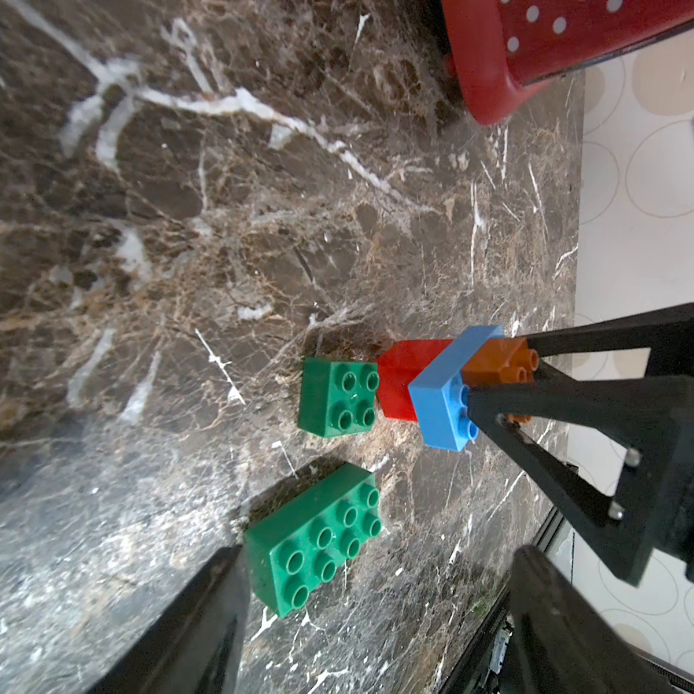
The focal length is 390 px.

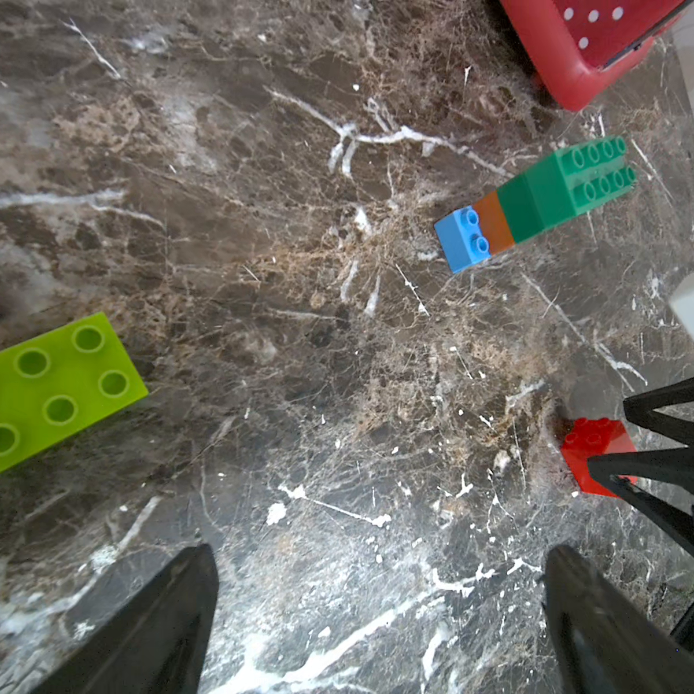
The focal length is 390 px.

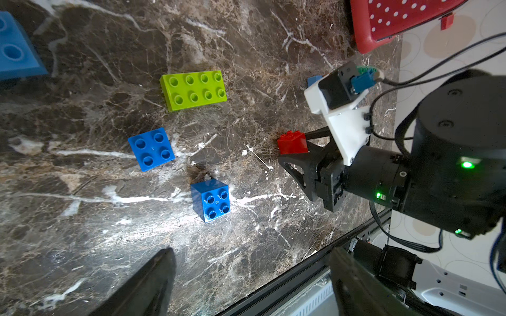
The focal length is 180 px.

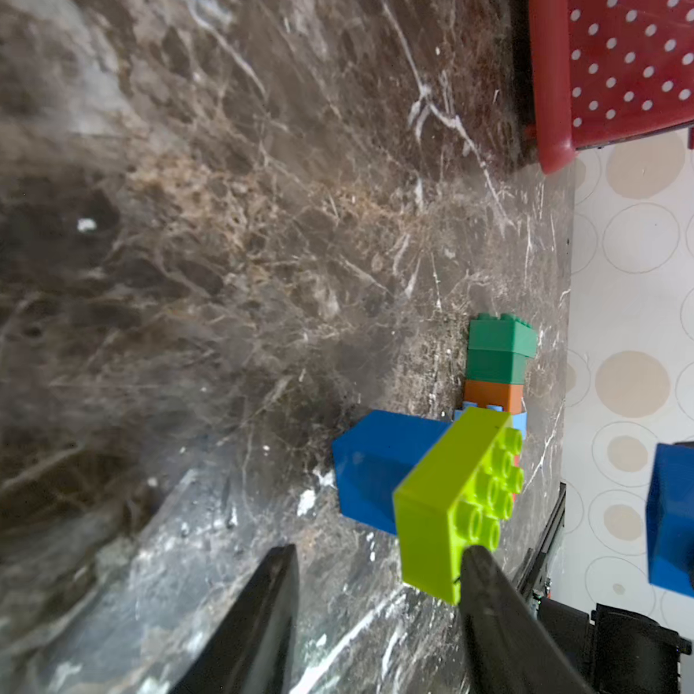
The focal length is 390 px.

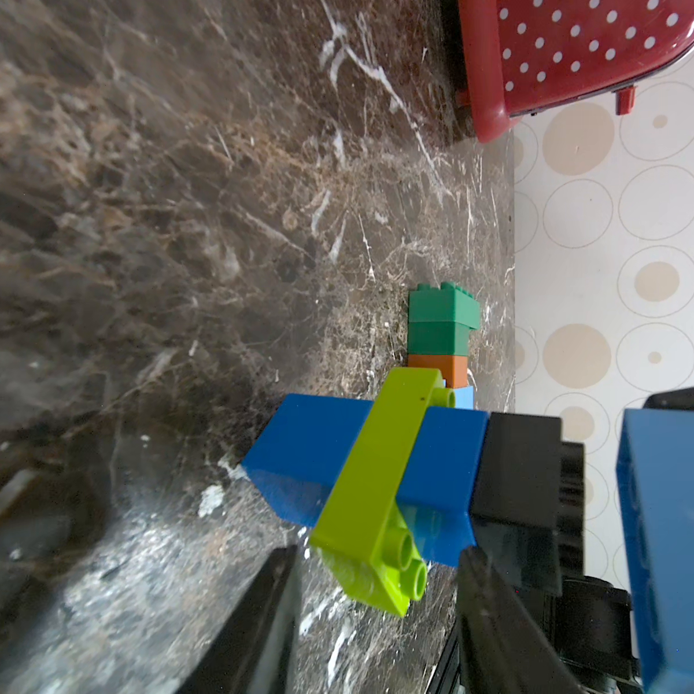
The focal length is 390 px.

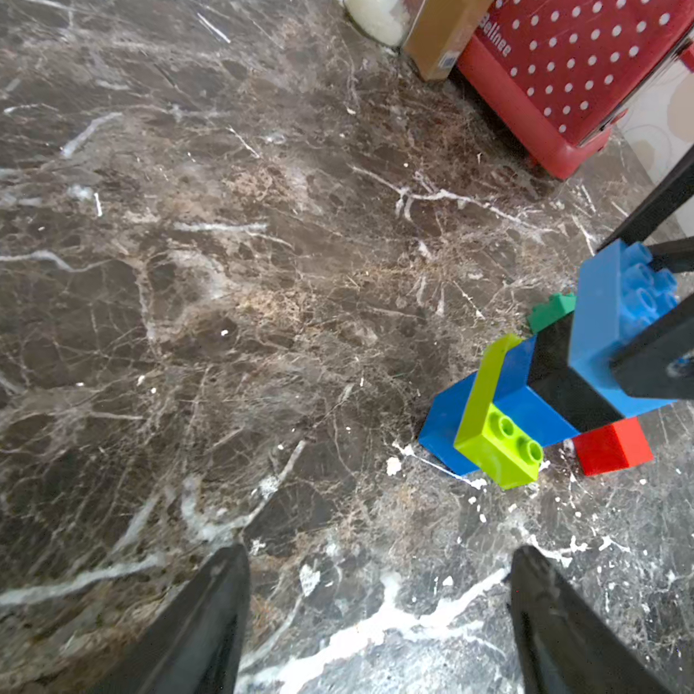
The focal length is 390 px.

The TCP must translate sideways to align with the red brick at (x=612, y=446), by 154 mm right.
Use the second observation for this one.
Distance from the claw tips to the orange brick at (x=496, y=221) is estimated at 194 mm.
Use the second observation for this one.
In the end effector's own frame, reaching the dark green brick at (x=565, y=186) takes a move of 95 mm right, 67 mm up and 144 mm forward.
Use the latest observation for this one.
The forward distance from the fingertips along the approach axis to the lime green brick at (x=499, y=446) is 63 mm.
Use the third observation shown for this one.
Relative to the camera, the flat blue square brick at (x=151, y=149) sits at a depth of 168 mm.
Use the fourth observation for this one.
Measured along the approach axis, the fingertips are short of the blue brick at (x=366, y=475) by 49 mm.
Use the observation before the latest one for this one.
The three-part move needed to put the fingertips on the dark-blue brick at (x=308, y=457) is 22 mm left, 3 mm up and 34 mm forward.
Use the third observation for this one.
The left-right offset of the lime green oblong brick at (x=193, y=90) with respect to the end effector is 60 mm left.
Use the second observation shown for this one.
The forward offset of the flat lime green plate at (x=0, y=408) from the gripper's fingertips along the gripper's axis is 37 mm.
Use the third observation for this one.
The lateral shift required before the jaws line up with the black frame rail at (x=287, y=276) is 72 mm right.
